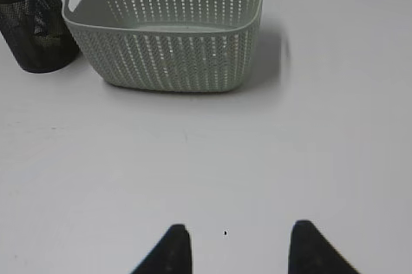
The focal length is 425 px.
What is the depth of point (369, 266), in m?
0.347
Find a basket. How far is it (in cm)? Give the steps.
Position in the image: (170, 37)
Edges: (73, 35), (258, 35)
Span in pixels = 258 - 73 = 185 px
True span ≈ 18.2 cm
Distance from the camera = focal length × true span / span in pixels = 425 × 18.2 / 185 = 41.8 cm
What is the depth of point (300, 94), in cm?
47.0
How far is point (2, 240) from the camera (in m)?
0.372
